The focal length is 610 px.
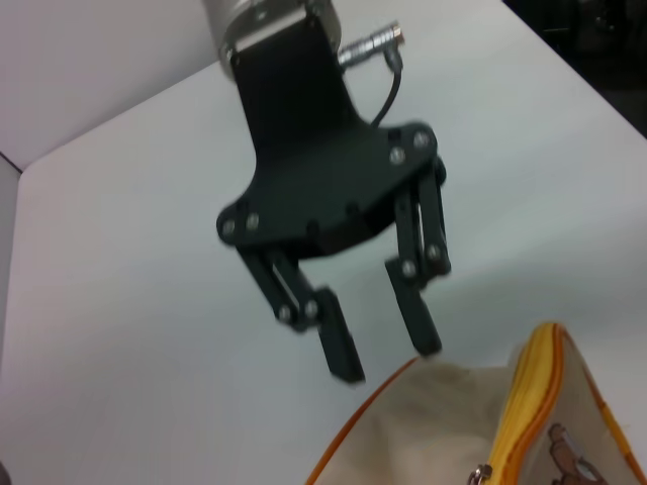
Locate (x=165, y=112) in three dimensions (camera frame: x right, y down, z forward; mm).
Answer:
(-184, -162, 754)

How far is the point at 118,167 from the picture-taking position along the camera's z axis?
0.724m

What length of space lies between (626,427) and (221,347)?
301mm

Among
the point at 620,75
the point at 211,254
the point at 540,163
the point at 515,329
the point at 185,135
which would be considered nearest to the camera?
the point at 515,329

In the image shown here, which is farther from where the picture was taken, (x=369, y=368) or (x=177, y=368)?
(x=177, y=368)

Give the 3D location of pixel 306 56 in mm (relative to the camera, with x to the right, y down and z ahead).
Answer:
(-4, -77, 251)

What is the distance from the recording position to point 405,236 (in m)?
0.228

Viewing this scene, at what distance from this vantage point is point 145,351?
54.5 centimetres

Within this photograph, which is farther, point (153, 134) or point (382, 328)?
point (153, 134)

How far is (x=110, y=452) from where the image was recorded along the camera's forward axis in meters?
0.497

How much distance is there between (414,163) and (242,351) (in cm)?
31.5

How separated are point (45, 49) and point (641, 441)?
2.334ft

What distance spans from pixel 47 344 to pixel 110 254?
106mm

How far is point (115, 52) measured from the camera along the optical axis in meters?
0.753

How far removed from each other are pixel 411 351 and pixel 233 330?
158 mm

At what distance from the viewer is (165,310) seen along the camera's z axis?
1.850 ft

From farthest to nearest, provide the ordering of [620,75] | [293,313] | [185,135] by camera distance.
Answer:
[620,75], [185,135], [293,313]

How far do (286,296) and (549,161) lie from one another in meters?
0.329

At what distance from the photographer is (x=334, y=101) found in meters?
0.249

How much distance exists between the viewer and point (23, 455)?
530mm

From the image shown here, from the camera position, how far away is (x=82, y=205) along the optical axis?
709mm

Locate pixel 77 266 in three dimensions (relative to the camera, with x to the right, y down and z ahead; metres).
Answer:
(-0.250, 0.022, 0.649)

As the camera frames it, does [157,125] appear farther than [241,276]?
Yes
